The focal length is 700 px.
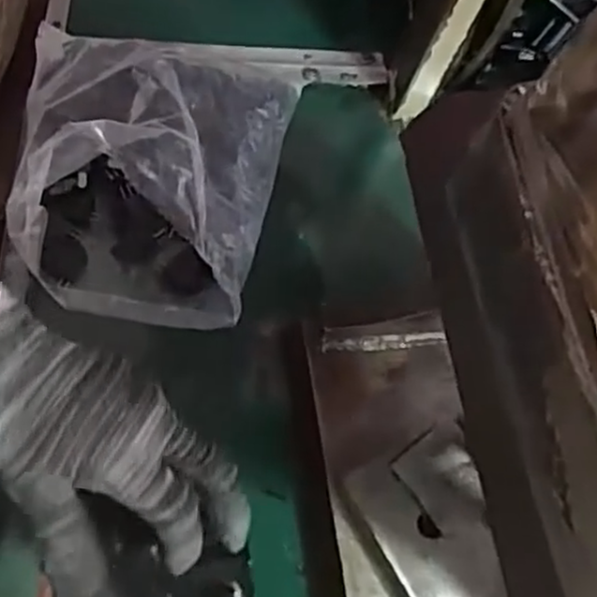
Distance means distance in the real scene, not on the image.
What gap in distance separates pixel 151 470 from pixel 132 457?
13 mm

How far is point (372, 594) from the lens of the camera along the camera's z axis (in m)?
0.377

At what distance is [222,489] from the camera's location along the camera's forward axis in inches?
12.83

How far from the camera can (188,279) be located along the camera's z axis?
0.451 metres

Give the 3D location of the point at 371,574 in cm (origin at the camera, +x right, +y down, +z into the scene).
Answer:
(3.1, 13.6, 38.1)

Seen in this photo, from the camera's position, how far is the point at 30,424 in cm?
29.7

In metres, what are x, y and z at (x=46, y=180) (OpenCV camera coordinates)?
(-0.160, -0.075, 0.419)

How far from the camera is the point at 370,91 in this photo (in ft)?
1.807

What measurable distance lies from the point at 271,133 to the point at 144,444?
0.257 meters

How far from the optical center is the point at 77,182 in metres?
0.442

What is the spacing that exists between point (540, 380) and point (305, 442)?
27.7 cm

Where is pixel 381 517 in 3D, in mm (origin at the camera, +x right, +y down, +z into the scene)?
(37, 109, 383)

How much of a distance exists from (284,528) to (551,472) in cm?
24.1

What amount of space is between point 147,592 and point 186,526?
87 mm

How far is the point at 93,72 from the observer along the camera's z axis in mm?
454

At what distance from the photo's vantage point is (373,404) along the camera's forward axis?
424 mm

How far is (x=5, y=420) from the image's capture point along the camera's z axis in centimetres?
29.7

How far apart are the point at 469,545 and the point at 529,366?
8.36 inches
